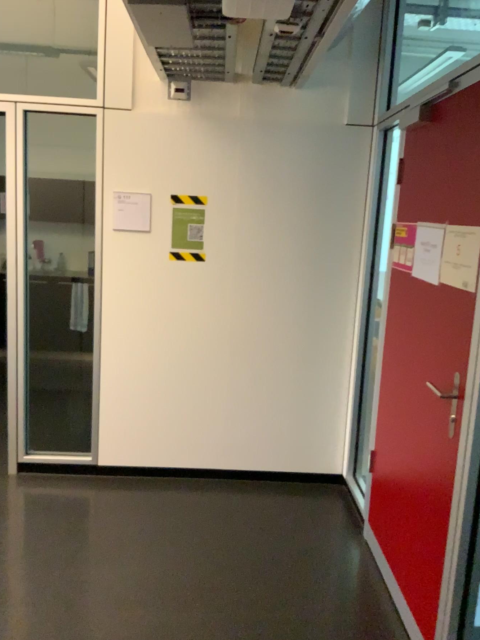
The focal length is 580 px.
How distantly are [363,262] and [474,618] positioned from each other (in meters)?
1.84

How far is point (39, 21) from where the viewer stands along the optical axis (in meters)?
3.88

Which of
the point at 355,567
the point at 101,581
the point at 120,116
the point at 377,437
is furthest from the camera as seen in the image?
the point at 120,116

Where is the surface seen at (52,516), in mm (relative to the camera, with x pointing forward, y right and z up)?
(3045, -974, -1019)

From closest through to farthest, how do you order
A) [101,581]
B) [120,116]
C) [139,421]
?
[101,581], [120,116], [139,421]

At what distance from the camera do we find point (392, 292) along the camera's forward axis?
8.93 ft

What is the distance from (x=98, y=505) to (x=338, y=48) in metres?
2.84

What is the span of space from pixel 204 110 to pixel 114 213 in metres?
0.76

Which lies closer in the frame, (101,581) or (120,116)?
(101,581)

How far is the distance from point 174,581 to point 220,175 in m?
2.08

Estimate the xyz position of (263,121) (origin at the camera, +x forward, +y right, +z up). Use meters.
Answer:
(3.21, 0.13, 1.11)

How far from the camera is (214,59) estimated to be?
8.45 feet

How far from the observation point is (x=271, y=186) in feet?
10.7

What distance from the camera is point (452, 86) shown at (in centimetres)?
206

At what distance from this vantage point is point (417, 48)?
3.16 m

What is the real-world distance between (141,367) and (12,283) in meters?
0.94

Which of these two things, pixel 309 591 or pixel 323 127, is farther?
pixel 323 127

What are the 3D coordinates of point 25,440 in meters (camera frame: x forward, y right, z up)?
(4.59, -1.69, -0.95)

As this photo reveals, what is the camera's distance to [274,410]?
351cm

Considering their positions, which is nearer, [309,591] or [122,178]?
[309,591]

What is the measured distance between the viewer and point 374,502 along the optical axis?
2907 millimetres

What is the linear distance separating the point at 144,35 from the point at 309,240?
5.03 feet

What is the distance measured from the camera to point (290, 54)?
8.24 ft
